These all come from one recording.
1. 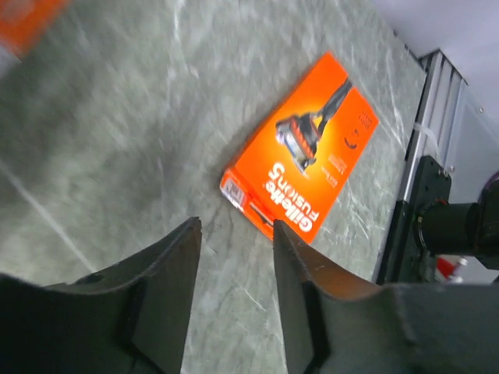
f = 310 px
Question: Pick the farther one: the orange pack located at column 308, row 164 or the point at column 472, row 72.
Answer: The point at column 472, row 72.

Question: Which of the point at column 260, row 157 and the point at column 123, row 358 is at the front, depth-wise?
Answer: The point at column 123, row 358.

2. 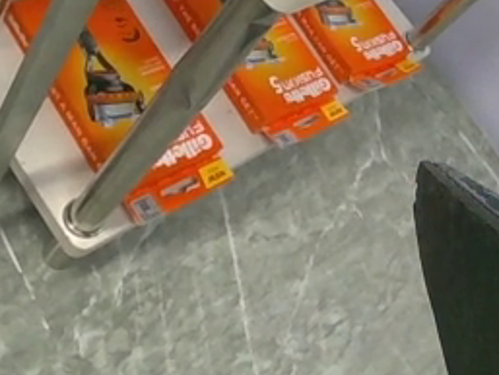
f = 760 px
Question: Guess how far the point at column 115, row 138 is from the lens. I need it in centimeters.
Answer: Roughly 55.7 centimeters.

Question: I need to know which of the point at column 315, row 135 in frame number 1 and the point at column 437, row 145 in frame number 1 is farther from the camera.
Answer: The point at column 437, row 145 in frame number 1.

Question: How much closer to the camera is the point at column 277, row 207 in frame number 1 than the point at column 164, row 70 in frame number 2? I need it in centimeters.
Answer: 35.1 centimeters.

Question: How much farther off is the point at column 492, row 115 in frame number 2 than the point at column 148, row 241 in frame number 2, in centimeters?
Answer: Roughly 31.0 centimeters.

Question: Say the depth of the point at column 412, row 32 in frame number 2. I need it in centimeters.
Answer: Roughly 83.2 centimeters.

